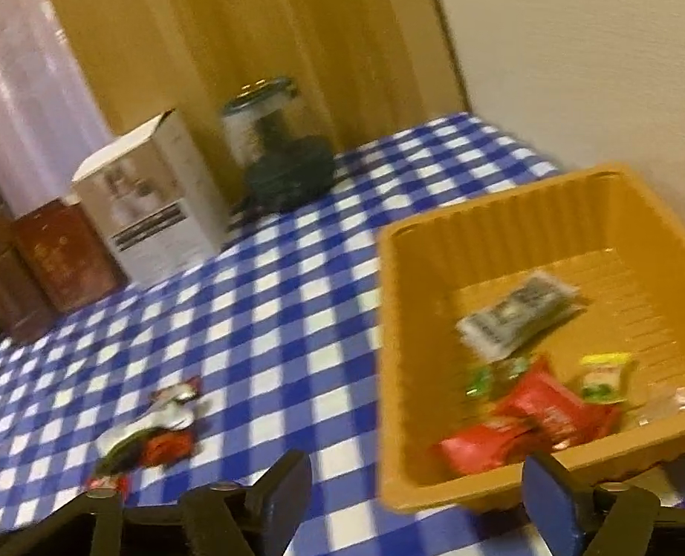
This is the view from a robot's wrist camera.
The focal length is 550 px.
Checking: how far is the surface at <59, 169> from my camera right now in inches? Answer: 62.4 inches
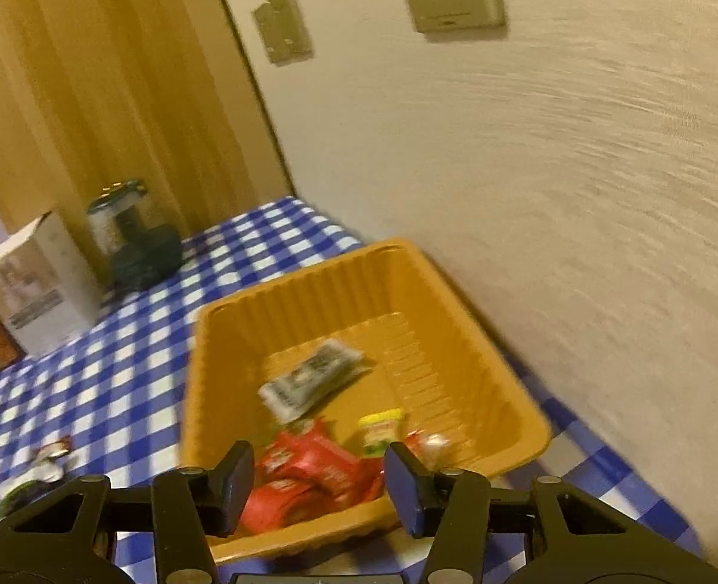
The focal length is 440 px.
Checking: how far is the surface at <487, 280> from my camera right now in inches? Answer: 13.6 inches
